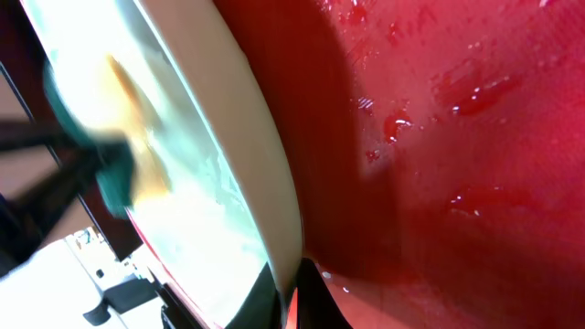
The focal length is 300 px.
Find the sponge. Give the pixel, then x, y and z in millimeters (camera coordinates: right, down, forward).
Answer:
(146, 151), at (-74, -6, 152)

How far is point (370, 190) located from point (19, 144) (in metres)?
0.15

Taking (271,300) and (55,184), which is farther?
(55,184)

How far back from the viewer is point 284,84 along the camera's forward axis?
71mm

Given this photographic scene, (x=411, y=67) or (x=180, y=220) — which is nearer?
(x=411, y=67)

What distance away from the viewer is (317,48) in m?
0.06

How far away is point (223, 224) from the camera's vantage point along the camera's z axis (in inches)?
4.96

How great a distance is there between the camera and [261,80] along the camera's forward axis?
0.08m

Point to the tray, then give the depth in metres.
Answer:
(439, 137), 0.049 metres

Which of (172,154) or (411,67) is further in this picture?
(172,154)

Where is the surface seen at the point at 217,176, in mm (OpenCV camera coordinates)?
(-27, 5, 112)

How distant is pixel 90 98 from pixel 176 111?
0.06 metres

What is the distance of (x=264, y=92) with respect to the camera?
0.08 m

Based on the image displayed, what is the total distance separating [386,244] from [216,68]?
56mm

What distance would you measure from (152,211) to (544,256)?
19.7cm

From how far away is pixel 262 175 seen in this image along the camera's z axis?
0.232 feet

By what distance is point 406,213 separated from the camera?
61 mm

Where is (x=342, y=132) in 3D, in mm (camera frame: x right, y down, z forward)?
(11, -7, 64)

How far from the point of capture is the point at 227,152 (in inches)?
2.56
